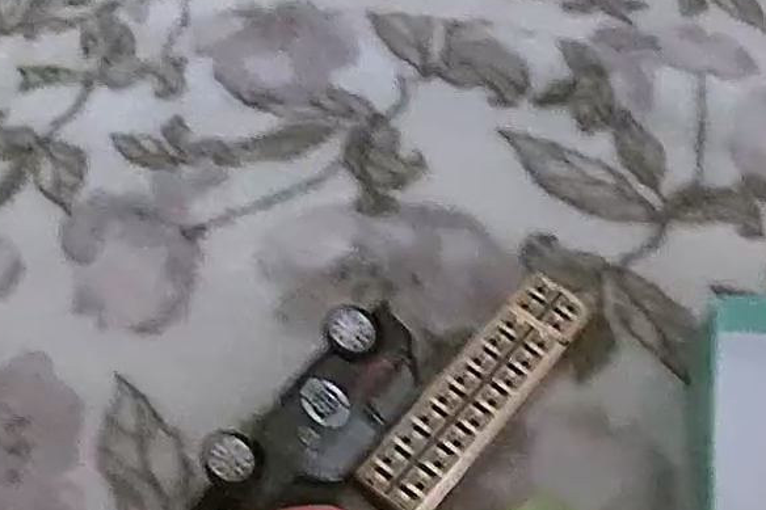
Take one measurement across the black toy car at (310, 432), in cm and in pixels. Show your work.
Real size ≈ 2.4 cm
Endpoints: (277, 401), (351, 472)
Size in pixels = √((351 − 277)² + (472 − 401)²) = 103 px
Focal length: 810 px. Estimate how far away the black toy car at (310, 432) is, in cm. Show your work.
Depth = focal length × real size ÷ size in pixels = 810 × 2.4 ÷ 103 = 18.9 cm
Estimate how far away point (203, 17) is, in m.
0.31
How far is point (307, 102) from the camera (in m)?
0.28
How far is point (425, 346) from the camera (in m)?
0.23
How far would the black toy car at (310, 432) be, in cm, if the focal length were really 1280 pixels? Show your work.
Depth = focal length × real size ÷ size in pixels = 1280 × 2.4 ÷ 103 = 29.8 cm
